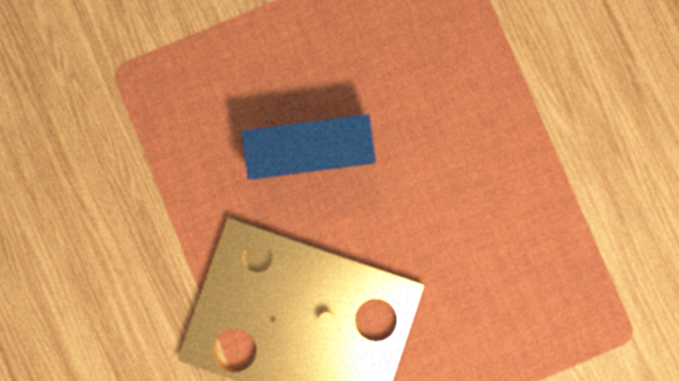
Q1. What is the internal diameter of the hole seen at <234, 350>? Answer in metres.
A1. 0.035 metres

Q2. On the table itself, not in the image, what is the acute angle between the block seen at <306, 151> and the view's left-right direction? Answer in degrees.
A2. 8°

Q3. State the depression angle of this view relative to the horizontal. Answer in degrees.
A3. 89°

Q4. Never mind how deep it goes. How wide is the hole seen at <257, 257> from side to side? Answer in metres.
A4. 0.024 metres

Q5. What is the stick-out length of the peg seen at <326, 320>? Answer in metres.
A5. 0.015 metres

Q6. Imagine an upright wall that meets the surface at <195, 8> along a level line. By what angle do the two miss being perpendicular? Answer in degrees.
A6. 0°

